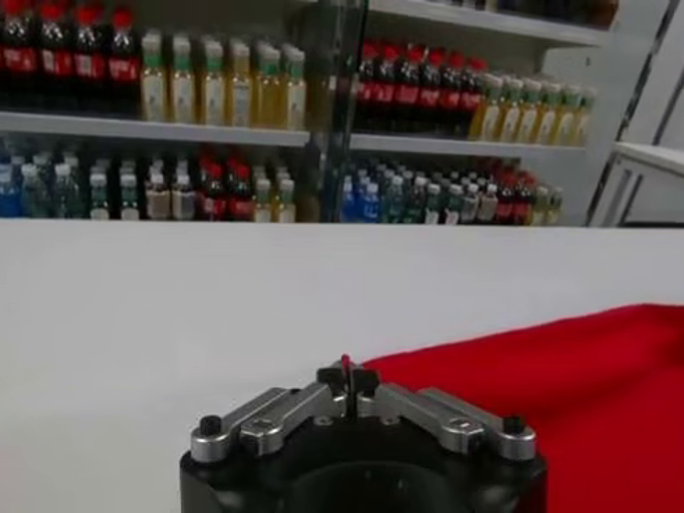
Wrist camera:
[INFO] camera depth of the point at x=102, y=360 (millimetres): 281
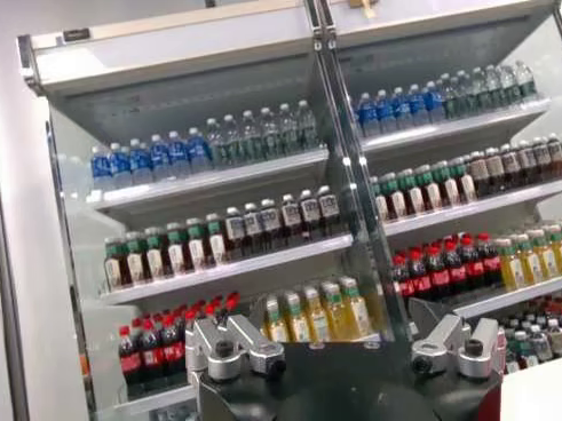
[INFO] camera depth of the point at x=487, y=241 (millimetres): 1344
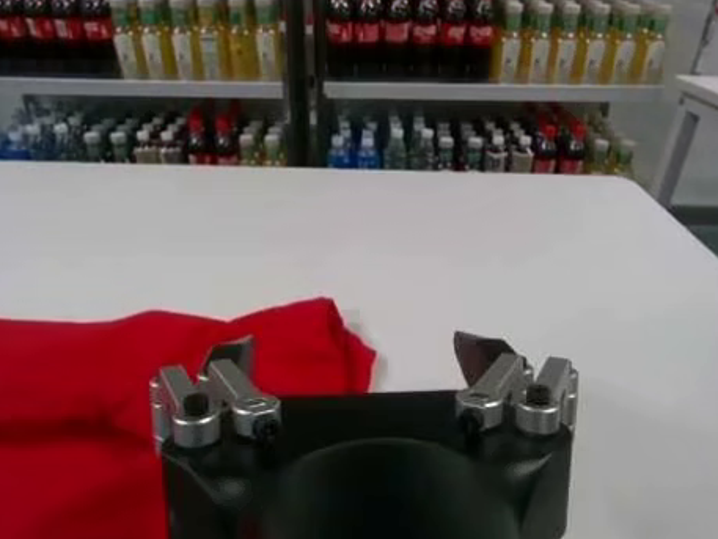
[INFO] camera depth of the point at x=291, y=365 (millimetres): 335
